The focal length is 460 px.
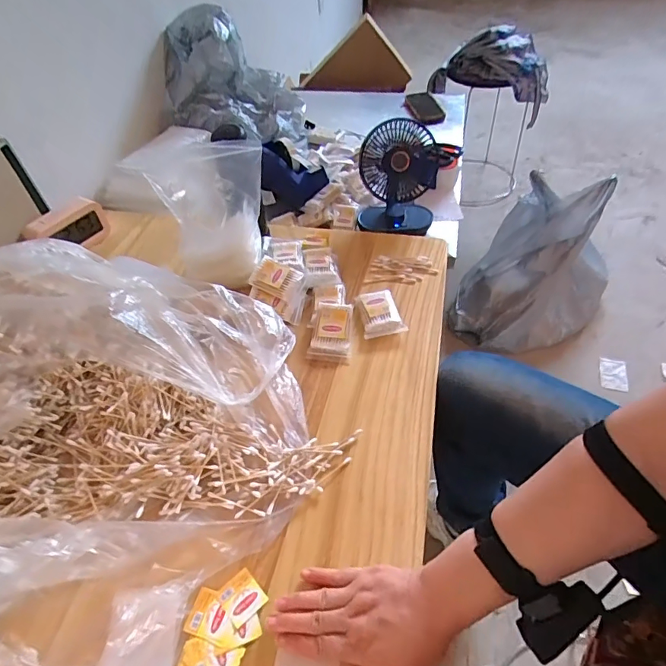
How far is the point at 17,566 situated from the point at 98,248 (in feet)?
2.102

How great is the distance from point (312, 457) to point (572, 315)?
3.318 ft

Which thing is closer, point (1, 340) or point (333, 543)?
point (333, 543)

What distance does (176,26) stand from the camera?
3.962 feet

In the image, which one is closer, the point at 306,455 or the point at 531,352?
the point at 306,455

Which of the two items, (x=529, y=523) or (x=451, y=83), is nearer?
(x=529, y=523)

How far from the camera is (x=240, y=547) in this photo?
0.493 m

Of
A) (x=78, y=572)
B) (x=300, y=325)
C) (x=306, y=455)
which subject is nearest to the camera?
(x=78, y=572)

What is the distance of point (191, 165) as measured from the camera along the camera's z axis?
682 mm

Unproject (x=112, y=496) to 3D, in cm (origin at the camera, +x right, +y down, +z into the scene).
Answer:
(-25.3, 18.8, 52.5)

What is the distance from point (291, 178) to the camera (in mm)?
1015

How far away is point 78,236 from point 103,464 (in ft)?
1.669

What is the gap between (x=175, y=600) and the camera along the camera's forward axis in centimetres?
45.5

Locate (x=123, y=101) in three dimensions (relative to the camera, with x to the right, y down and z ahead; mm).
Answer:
(-593, -655, 1292)

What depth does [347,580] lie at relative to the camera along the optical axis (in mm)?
456

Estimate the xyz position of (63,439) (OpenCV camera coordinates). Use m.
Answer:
(-0.346, 0.136, 0.586)

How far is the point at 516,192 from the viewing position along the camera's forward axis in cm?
179.9

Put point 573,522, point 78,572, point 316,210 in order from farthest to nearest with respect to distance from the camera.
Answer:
point 316,210 > point 78,572 > point 573,522

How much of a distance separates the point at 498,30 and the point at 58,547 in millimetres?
1742

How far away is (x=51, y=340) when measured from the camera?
58.1cm

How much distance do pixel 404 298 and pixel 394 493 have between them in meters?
0.333

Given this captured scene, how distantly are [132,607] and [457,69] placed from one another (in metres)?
1.757

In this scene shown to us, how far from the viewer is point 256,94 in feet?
4.236
